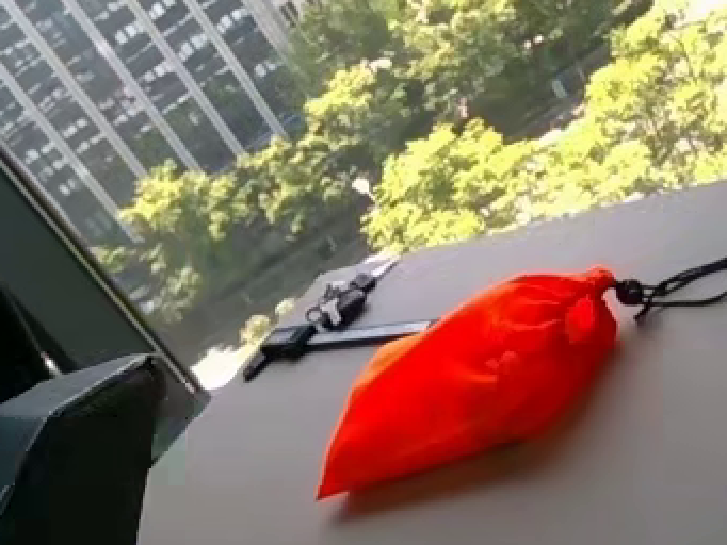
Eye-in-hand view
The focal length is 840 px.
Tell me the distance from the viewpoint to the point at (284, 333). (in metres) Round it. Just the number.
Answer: 0.81
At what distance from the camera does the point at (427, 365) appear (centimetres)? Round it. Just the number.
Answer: 51
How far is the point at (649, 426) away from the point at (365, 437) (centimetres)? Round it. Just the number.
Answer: 17
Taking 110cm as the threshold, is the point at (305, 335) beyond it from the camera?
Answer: no
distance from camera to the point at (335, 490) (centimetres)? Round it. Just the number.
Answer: 51
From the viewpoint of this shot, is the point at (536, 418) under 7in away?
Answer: no
